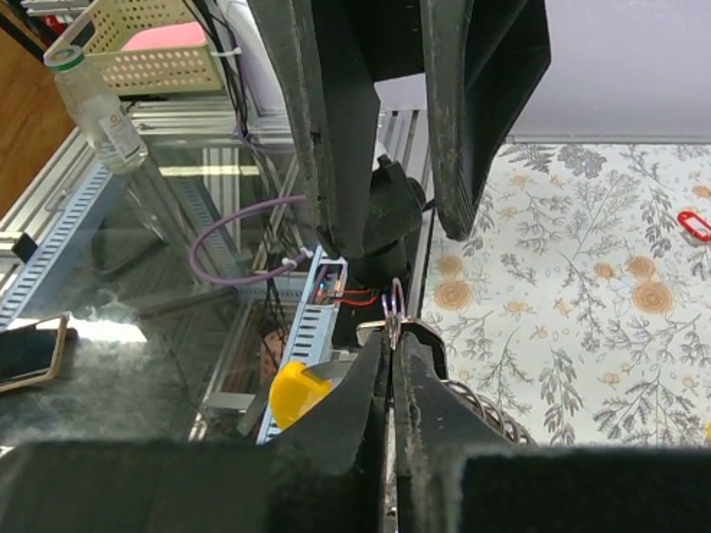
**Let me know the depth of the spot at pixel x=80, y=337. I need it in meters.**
It's 0.647 metres away.

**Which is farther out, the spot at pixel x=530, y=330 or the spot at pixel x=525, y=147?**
I'd go with the spot at pixel x=525, y=147.

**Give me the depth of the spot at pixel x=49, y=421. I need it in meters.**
Its depth is about 0.578 metres.

